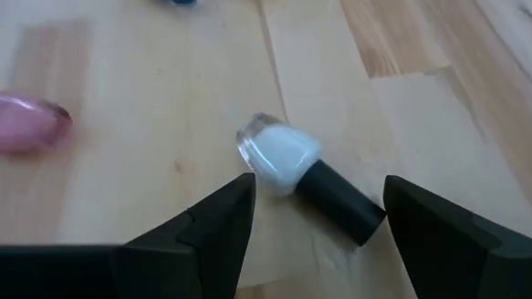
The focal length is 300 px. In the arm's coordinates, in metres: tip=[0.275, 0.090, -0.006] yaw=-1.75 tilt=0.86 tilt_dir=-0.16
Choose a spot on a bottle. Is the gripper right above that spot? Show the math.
Bottle: pixel (280, 149)
Where the gripper would land: (321, 186)
Gap right in the image ≈ -0.015 m
Gap up in the image ≈ 0.014 m
Image right, in the arm's axes = (cos(yaw), sin(yaw)) = (cos(-1.75), sin(-1.75)) = (-0.178, -0.984)
Image up, in the arm's axes = (-sin(yaw), cos(yaw)) = (0.984, -0.178)
Move = gap right · image right + gap up · image up = -0.015 · (-0.178, -0.984) + 0.014 · (0.984, -0.178) = (0.016, 0.012) m
New position = tip + move = (0.275, 0.090) + (0.016, 0.012) = (0.291, 0.102) m
Length of the move = √(0.016² + 0.012²) = 0.02000 m
Lined up (within 0.02 m)? 0.02000 ≥ 0.02, so no
